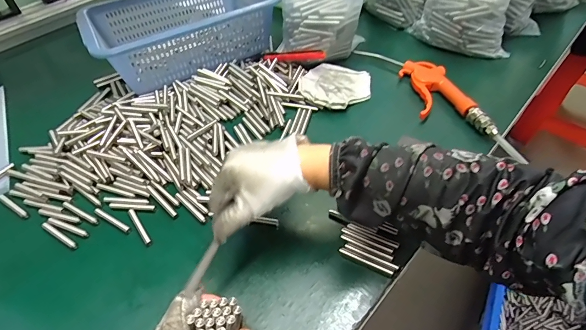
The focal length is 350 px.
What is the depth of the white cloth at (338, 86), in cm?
56.1
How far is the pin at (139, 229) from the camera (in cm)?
41.1
